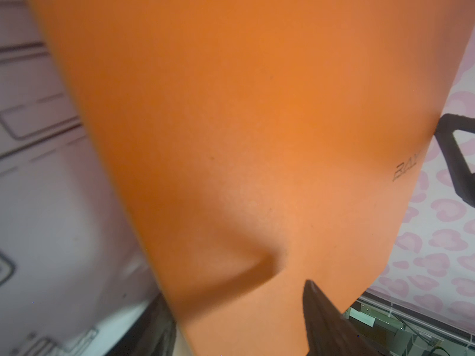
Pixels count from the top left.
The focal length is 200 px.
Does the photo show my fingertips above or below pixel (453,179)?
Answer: Below.
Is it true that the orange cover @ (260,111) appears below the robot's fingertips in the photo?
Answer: No.
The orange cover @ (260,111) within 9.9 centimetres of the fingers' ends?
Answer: Yes.
